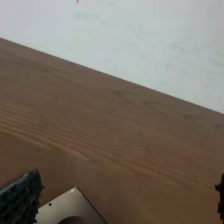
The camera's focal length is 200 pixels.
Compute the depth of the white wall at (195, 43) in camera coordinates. 52.6cm
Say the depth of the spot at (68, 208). 24.0cm
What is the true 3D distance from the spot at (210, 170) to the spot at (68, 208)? 27.5cm
